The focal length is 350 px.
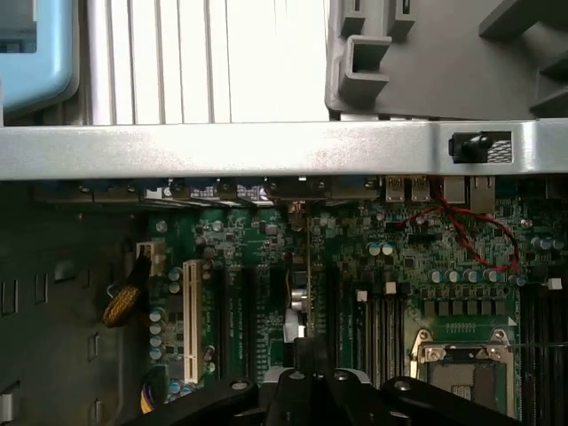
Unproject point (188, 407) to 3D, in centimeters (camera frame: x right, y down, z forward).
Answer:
(-2.4, 4.9, 8.9)

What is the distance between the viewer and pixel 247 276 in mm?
259

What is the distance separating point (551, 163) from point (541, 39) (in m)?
0.234

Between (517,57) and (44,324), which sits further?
(517,57)

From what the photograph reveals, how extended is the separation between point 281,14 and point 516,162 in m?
0.235

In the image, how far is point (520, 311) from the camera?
0.841 feet

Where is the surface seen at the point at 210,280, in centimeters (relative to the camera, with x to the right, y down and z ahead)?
(-5.4, 4.7, 25.8)

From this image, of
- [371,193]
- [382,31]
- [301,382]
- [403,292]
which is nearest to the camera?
[301,382]

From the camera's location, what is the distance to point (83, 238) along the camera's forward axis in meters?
0.191

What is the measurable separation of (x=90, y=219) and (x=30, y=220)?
0.046m

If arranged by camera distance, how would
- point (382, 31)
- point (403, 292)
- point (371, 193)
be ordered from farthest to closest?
1. point (382, 31)
2. point (403, 292)
3. point (371, 193)

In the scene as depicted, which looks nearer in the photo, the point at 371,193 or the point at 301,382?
the point at 301,382

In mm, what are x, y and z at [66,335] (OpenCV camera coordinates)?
(-110, 60, 176)

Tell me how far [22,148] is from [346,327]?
0.223 metres

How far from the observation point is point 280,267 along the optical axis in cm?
25.9

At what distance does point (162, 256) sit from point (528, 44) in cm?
32.3

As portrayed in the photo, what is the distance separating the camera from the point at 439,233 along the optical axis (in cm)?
25.6

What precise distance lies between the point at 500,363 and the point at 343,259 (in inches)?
5.48

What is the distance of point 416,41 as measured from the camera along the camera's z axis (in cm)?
27.0

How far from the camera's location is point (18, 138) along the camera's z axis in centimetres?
10.8

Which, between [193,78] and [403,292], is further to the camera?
[193,78]

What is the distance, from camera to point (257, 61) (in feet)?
0.906

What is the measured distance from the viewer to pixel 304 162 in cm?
10.9
